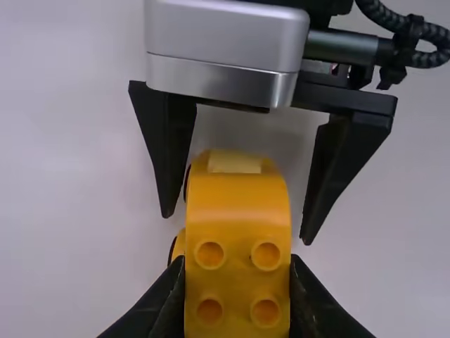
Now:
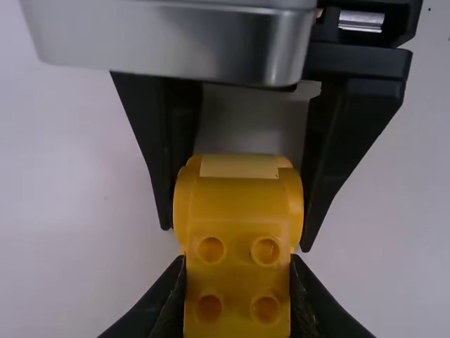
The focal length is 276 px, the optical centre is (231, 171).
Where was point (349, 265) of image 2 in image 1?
[322, 235]
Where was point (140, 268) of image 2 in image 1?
[168, 228]
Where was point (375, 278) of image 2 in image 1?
[341, 246]
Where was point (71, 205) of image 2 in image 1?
[119, 180]
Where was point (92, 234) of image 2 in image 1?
[133, 202]
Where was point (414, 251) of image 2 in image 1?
[370, 228]
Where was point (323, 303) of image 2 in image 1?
on the gripper
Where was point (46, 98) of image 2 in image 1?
[106, 103]
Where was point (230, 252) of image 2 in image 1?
moved
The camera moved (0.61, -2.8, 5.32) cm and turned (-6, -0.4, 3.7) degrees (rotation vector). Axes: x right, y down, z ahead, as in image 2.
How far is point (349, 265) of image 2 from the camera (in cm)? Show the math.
Match in image 1: (322, 235)
Lens distortion: small
Corrected for the turn = (322, 235) rotated by (6, 0.4, -3.7) degrees = (326, 199)
Shift in y = 199 - 265 = -66 px
Pixels from centre = 199 - 171 = 28 px
Depth = (focal length * move down - pixels from centre * move ahead) / shift = (276 * (-2.8) - 28 * 5.32) / (-66) = (-772.8 - 148.96) / (-66) = -921.76 / (-66) = 14.0 cm
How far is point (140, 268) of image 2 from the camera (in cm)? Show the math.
Match in image 1: (168, 228)
Lens distortion: small
Corrected for the turn = (168, 228) rotated by (6, 0.4, -3.7) degrees = (174, 202)
Shift in y = 202 - 268 = -66 px
Pixels from centre = 202 - 171 = 31 px
Depth = (focal length * move down - pixels from centre * move ahead) / shift = (276 * (-2.8) - 31 * 5.32) / (-66) = (-772.8 - 164.92) / (-66) = -937.72 / (-66) = 14.2 cm
